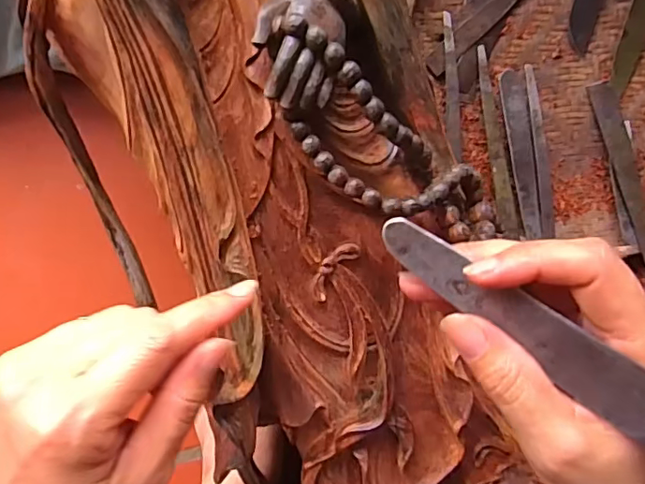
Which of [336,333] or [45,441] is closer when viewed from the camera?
[45,441]

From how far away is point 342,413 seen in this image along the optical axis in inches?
11.15

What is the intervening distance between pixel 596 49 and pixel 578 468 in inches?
16.52

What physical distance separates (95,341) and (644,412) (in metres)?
0.20

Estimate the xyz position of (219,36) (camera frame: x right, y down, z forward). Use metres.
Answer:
(-0.043, -0.088, 0.225)

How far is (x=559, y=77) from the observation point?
18.63 inches

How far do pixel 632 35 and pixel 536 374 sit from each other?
420 millimetres

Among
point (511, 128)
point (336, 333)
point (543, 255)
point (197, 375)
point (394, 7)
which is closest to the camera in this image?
point (543, 255)

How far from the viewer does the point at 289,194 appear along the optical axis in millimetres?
246

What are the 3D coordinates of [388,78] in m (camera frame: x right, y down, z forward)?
(0.031, -0.077, 0.243)

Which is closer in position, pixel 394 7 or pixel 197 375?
pixel 197 375

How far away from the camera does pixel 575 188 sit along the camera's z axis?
48.2cm

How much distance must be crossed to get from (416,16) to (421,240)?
0.32 meters

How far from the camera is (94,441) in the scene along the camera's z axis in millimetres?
188

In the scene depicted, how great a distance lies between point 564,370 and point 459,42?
348mm

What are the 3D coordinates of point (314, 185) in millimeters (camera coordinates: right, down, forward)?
(-3, -27, 247)

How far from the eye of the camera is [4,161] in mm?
455

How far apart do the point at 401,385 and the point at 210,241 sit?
127 millimetres

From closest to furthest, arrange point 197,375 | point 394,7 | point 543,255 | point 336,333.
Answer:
point 543,255 → point 197,375 → point 394,7 → point 336,333

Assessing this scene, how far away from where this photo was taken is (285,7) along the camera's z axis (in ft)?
0.69

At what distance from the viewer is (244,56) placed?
228 mm

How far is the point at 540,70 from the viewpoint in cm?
47.3
